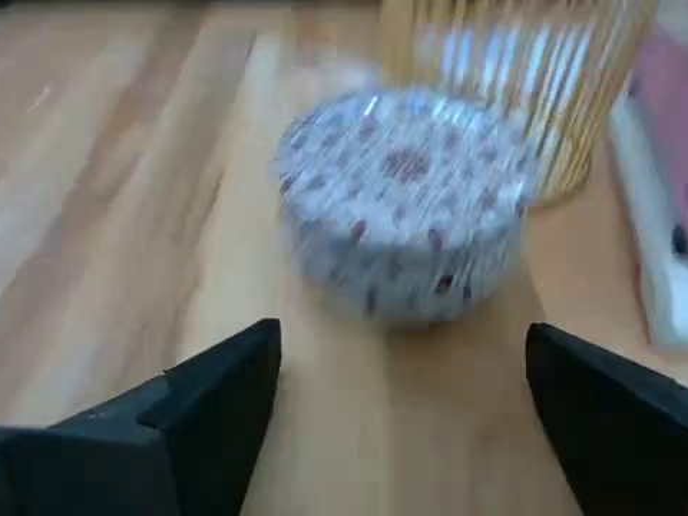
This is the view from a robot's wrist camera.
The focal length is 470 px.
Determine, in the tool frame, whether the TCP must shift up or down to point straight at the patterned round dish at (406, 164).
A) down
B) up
B

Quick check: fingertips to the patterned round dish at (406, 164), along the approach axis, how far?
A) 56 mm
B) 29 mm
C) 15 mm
C

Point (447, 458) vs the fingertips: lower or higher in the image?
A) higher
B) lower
B

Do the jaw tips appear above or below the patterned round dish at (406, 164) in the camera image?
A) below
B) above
A

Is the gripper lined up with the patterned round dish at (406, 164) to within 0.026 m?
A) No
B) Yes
A

